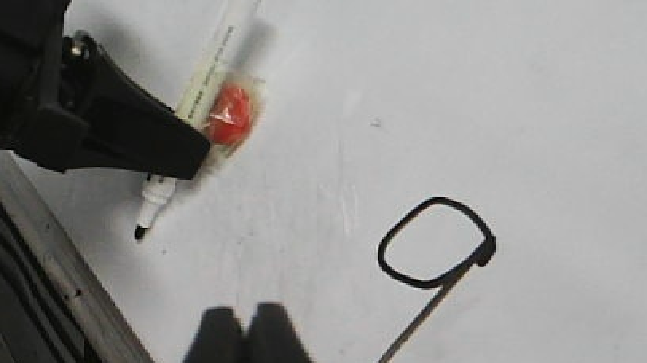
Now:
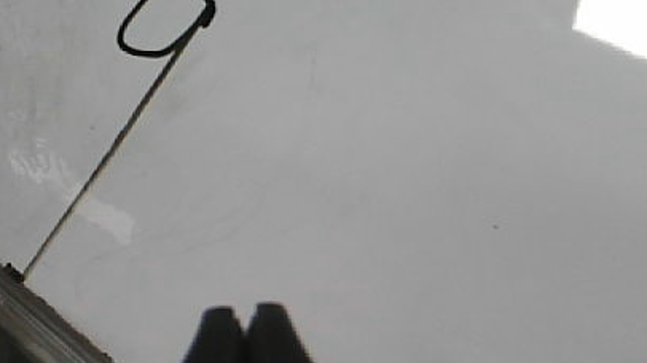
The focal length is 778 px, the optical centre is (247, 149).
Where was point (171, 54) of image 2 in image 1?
[438, 289]
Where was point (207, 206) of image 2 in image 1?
out of view
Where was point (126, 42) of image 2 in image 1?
[387, 260]
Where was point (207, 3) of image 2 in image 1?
[486, 237]
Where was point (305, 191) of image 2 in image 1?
out of view
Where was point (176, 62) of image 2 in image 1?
[443, 300]
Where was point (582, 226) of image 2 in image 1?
out of view
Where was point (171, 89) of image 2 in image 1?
[434, 332]
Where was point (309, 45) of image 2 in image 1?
[613, 324]
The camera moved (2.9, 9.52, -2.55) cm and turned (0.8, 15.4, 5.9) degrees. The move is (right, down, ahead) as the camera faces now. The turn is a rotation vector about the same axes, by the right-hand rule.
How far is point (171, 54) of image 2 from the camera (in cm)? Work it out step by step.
In image 1: (438, 289)
Lens distortion: small
With the camera's turn undone = (438, 289) rotated by (-0.8, -15.4, -5.9) degrees = (239, 287)
Shift in y = 287 - 54 = 233 px
Pixels from centre = 287 - 149 = 138 px
Depth = (focal length * move down - pixels from centre * move ahead) / shift = (778 * 9.52 - 138 * (-2.55)) / 233 = (7406.56 - (-351.9)) / 233 = 7758.46 / 233 = 33.3 cm
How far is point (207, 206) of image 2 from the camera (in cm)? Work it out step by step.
In image 1: out of view, so can't triangulate
Depth by eye: about 31.1 cm
